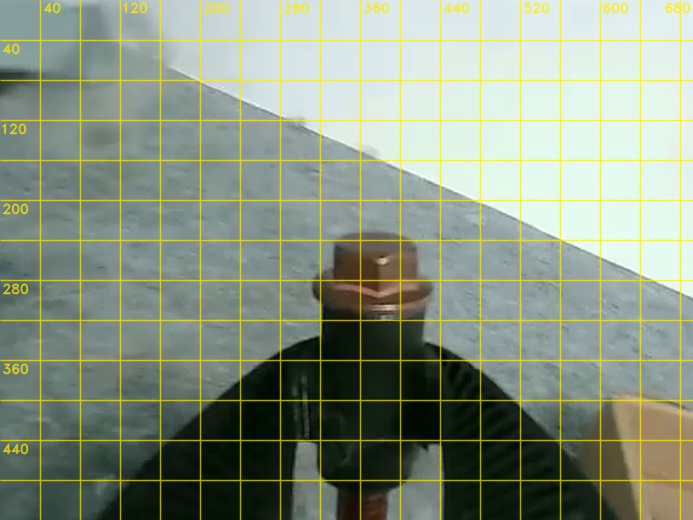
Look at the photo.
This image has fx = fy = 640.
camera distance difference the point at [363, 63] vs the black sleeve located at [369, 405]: 35.0 centimeters
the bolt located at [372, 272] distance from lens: 11.1 centimeters
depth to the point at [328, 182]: 44.0 centimeters
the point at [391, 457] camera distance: 11.7 centimeters
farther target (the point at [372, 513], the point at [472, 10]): the point at [472, 10]
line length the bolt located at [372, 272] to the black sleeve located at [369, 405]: 2.3 centimeters
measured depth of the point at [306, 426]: 11.7 centimeters
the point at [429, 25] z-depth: 42.9 centimeters
